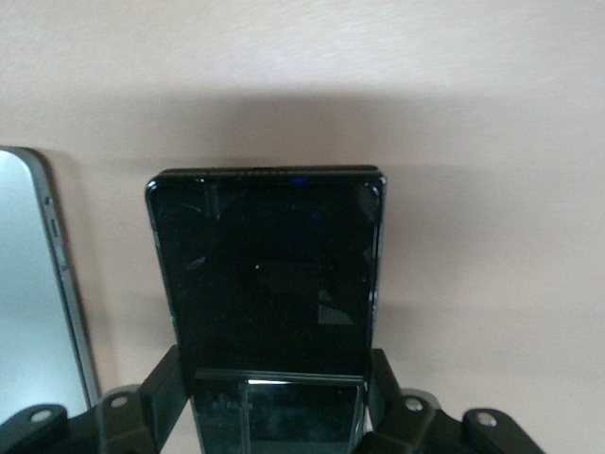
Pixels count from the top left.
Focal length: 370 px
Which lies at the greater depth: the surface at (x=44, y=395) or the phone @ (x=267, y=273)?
the surface at (x=44, y=395)
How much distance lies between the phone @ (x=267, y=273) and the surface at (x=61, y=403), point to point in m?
0.154 metres
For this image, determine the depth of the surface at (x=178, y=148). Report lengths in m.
0.147 metres
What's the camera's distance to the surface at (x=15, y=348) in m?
0.177 metres
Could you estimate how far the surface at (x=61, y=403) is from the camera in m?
0.189 metres
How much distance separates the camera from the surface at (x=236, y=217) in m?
0.112 metres
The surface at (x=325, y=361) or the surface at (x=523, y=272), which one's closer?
the surface at (x=325, y=361)
